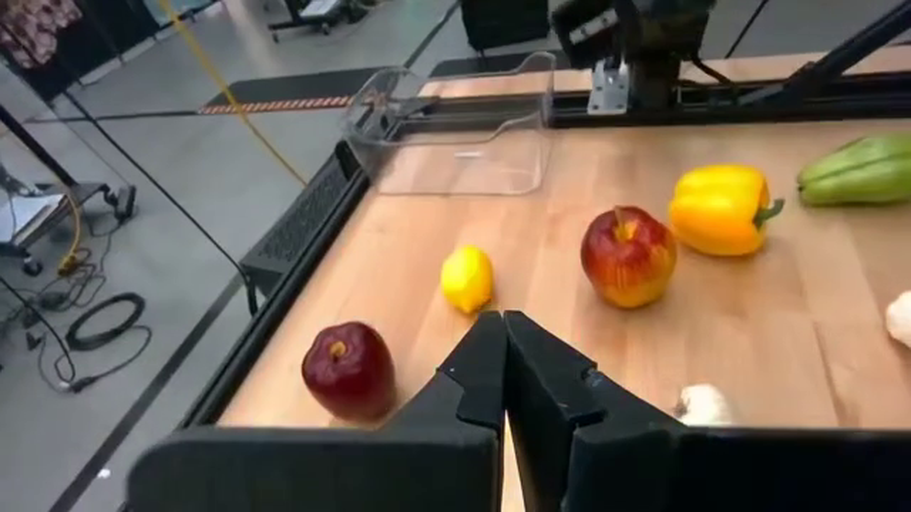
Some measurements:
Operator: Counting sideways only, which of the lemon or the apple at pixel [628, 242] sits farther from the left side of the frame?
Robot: The apple
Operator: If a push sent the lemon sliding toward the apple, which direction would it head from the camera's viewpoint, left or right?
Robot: Right
